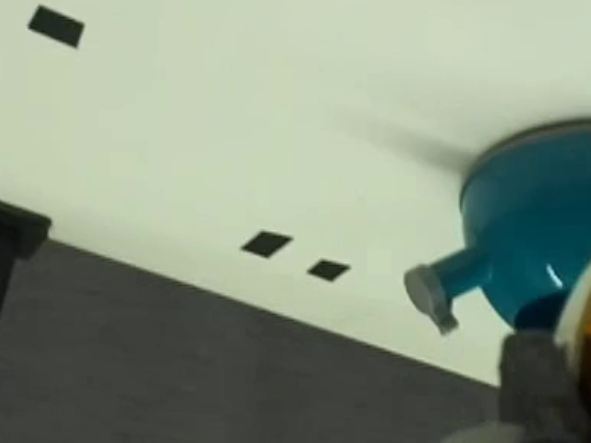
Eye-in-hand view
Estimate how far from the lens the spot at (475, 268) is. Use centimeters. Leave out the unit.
50.1
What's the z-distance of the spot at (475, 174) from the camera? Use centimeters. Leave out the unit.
51.4
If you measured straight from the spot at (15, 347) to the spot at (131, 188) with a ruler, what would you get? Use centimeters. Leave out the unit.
42.0
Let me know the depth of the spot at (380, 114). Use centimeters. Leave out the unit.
49.5
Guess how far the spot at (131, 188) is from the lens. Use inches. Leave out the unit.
22.8
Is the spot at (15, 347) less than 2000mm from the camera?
yep
